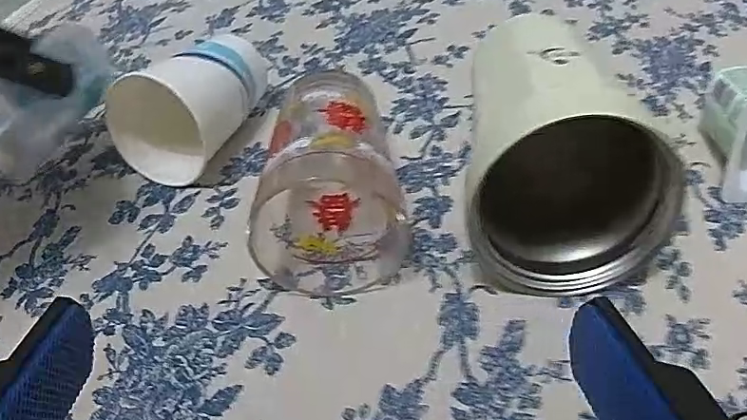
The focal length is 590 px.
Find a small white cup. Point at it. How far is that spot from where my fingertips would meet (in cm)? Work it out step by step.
Where the fingertips would meet: at (336, 303), depth ≈ 12.9 cm
Small white cup: at (173, 112), depth ≈ 30.7 cm
Ahead = object depth − fingertip depth = 30.7 − 12.9 = 17.8 cm
Right of the fingertips ≈ -8.6 cm
Down from the fingertips ≈ -5.2 cm
Distance = √(ahead² + right² + down²) = √(17.8² + (-8.6)² + (-5.2)²) = 20.4 cm
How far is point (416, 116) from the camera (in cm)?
35.6
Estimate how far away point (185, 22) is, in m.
0.509
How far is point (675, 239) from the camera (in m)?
0.250
